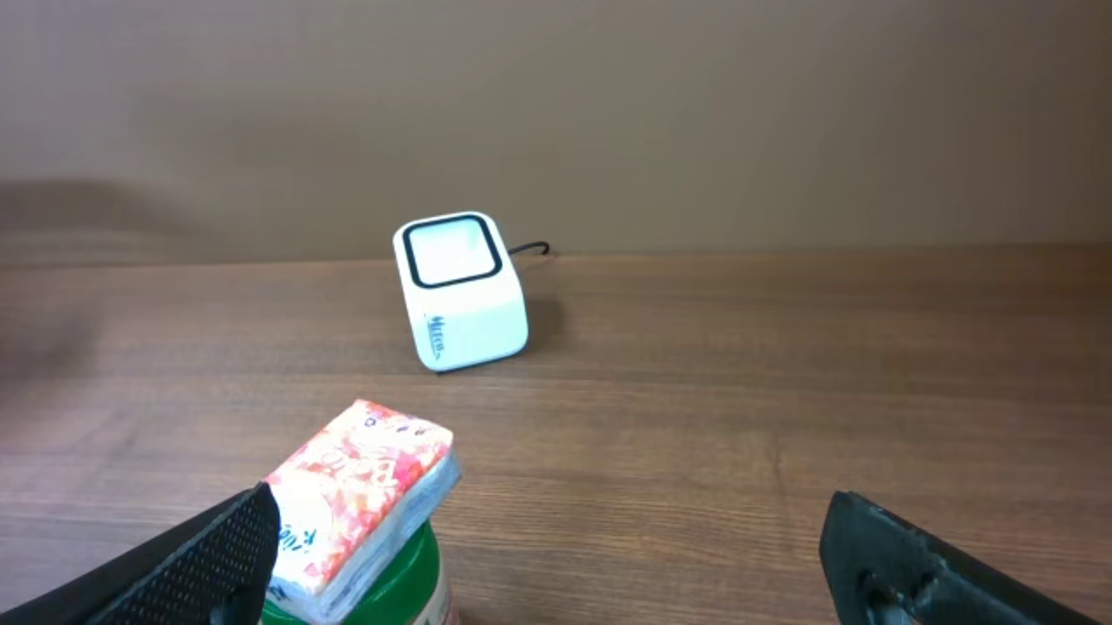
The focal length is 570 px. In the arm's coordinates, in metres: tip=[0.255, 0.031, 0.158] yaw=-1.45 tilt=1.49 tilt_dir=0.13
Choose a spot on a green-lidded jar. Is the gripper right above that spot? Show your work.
Green-lidded jar: at (398, 582)
Spot straight below the gripper: below the image
Error right in the image ≈ -0.058 m
Error up in the image ≈ 0.053 m
Image right, in the arm's axes = (cos(yaw), sin(yaw)) = (cos(-1.45), sin(-1.45)) = (0.121, -0.993)
Image up, in the arm's axes = (-sin(yaw), cos(yaw)) = (0.993, 0.121)
Move = error right × image right + error up × image up = -0.058 × (0.121, -0.993) + 0.053 × (0.993, 0.121) = (0.046, 0.064) m
Goal = tip + move = (0.255, 0.031) + (0.046, 0.064) = (0.301, 0.095) m
Length of the move = √(0.046² + 0.064²) = 0.079 m
Lined up (within 0.02 m)? 0.079 ≥ 0.02, so no
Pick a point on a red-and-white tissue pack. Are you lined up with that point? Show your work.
Red-and-white tissue pack: at (355, 492)
Spot straight below the gripper: below the image
Error right in the image ≈ -0.070 m
Error up in the image ≈ 0.067 m
Image right, in the arm's axes = (cos(yaw), sin(yaw)) = (cos(-1.45), sin(-1.45)) = (0.121, -0.993)
Image up, in the arm's axes = (-sin(yaw), cos(yaw)) = (0.993, 0.121)
Move = error right × image right + error up × image up = -0.070 × (0.121, -0.993) + 0.067 × (0.993, 0.121) = (0.058, 0.078) m
Goal = tip + move = (0.255, 0.031) + (0.058, 0.078) = (0.313, 0.109) m
Length of the move = √(0.058² + 0.078²) = 0.097 m
Lined up (within 0.02 m)? 0.097 ≥ 0.02, so no
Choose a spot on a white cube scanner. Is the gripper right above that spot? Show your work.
White cube scanner: at (463, 290)
Spot straight below the gripper: below the image
Error right in the image ≈ -0.077 m
Error up in the image ≈ 0.317 m
Image right, in the arm's axes = (cos(yaw), sin(yaw)) = (cos(-1.45), sin(-1.45)) = (0.121, -0.993)
Image up, in the arm's axes = (-sin(yaw), cos(yaw)) = (0.993, 0.121)
Move = error right × image right + error up × image up = -0.077 × (0.121, -0.993) + 0.317 × (0.993, 0.121) = (0.305, 0.115) m
Goal = tip + move = (0.255, 0.031) + (0.305, 0.115) = (0.560, 0.146) m
Length of the move = √(0.305² + 0.115²) = 0.326 m
Lined up (within 0.02 m)? 0.326 ≥ 0.02, so no
